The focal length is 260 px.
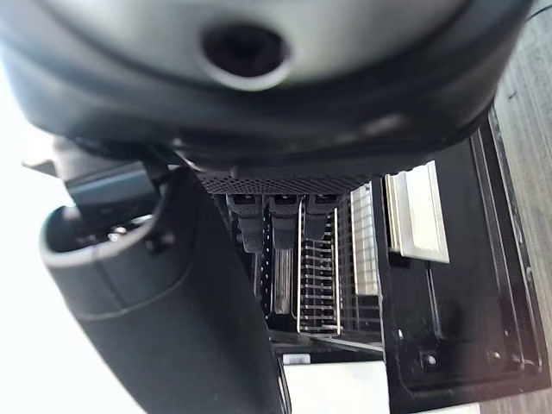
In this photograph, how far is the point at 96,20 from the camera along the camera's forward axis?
3.7cm

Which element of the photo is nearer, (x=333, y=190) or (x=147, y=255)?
(x=147, y=255)

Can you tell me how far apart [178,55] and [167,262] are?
0.129ft

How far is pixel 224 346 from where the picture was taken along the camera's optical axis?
0.065 meters

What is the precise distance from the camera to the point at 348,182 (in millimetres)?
99

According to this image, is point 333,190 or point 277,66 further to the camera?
point 333,190

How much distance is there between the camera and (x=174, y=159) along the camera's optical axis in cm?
6.1

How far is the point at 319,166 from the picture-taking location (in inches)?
2.78

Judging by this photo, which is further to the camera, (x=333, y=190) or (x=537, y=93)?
(x=537, y=93)

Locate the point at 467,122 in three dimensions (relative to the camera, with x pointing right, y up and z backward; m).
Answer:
(0.045, 0.022, -0.061)

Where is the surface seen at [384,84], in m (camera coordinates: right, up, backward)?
(0.021, 0.025, -0.049)

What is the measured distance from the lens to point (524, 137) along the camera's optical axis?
67.6cm

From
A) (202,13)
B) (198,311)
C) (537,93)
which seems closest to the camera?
(202,13)

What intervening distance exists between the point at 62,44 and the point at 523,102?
98.9 cm

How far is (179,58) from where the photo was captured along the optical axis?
0.151 feet

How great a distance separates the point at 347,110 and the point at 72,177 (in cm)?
5.6

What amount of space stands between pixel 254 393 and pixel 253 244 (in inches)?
3.69

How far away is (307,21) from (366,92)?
0.017 m

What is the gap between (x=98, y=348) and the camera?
5.8 centimetres

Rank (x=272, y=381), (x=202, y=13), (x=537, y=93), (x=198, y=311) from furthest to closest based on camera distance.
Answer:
(x=537, y=93)
(x=272, y=381)
(x=198, y=311)
(x=202, y=13)

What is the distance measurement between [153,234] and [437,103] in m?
0.065

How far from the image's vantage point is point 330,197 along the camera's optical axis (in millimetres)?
134

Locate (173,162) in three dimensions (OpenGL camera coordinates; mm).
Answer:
(-24, 13, -61)
